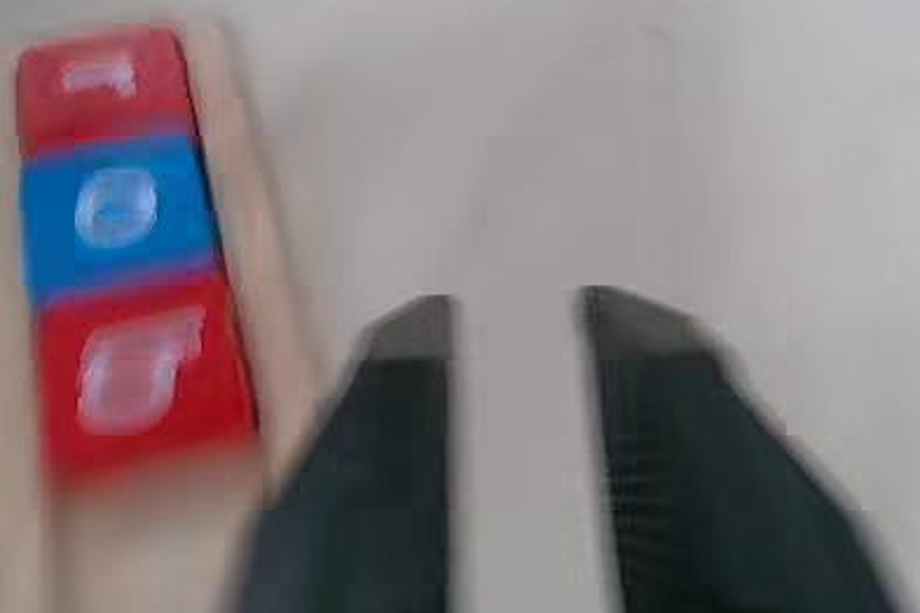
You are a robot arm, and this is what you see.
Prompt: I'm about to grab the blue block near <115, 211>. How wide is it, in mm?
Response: Somewhere near 30 mm.

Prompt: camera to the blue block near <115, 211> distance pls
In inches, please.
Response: 6.0 in, roughly.

